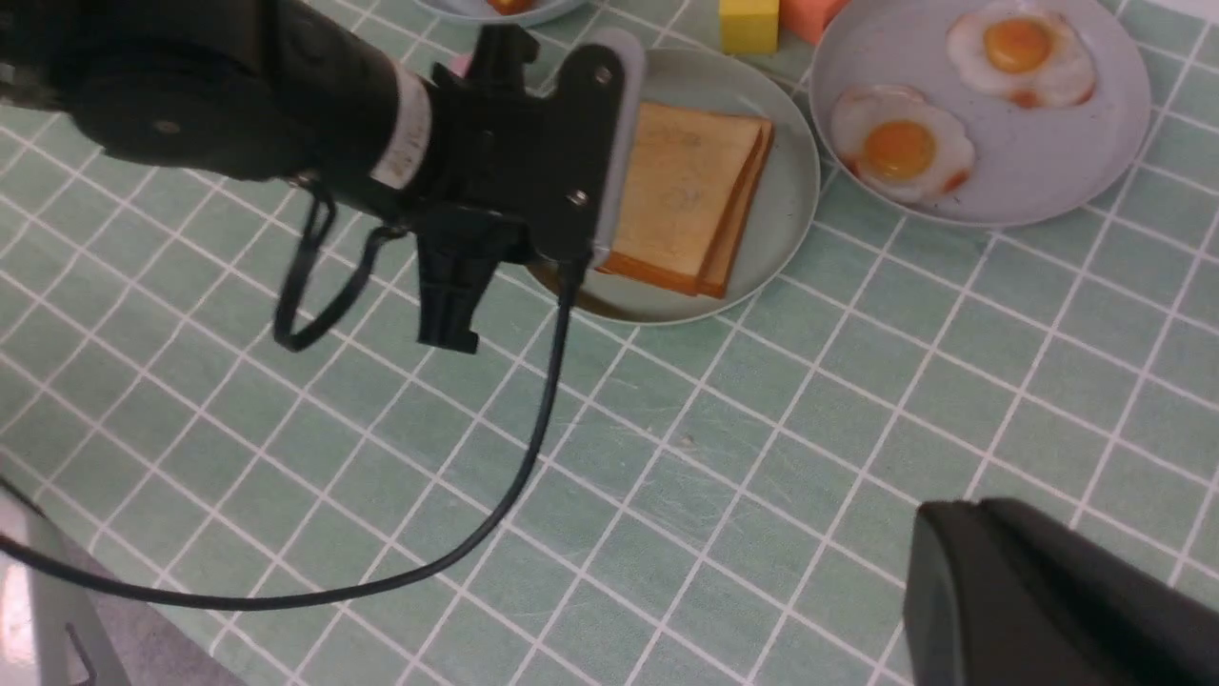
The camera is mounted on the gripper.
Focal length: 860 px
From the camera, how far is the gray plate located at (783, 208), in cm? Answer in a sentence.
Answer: From the viewpoint of this photo, the gray plate located at (783, 208) is 50.0 cm away.
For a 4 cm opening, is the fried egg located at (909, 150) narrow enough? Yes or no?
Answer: no
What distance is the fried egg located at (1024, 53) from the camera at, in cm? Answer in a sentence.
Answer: The fried egg located at (1024, 53) lies at roughly 50.9 cm from the camera.
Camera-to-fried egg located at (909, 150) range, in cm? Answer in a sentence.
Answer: The distance between the lens and the fried egg located at (909, 150) is 49.7 cm.
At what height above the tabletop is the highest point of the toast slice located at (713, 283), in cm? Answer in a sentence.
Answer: Measured up from the tabletop, the highest point of the toast slice located at (713, 283) is at 3.3 cm.
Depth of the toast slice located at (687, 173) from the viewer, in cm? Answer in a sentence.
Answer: The camera is separated from the toast slice located at (687, 173) by 47.1 cm.
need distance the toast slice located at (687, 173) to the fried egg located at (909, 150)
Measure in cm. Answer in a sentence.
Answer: The toast slice located at (687, 173) and the fried egg located at (909, 150) sit about 13.3 cm from each other.
